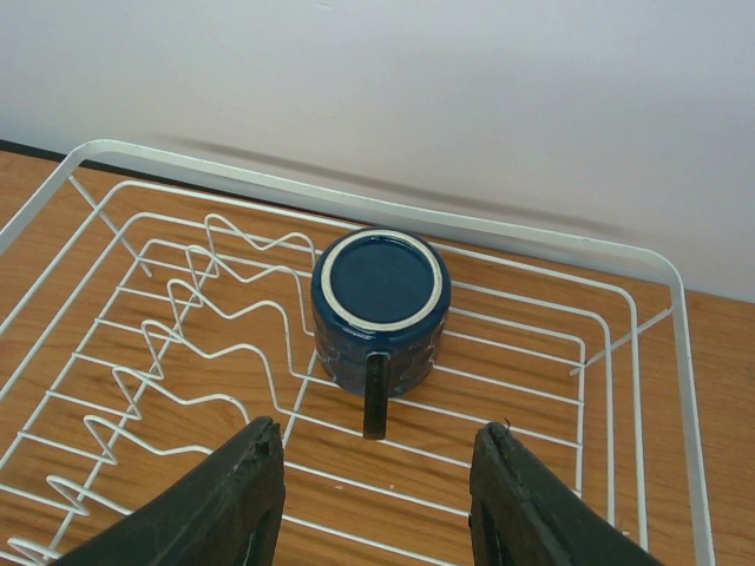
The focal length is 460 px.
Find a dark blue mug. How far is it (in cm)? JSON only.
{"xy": [381, 282], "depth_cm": 27.1}
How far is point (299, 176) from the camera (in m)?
0.422
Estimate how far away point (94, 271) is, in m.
0.398
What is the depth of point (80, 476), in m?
0.309
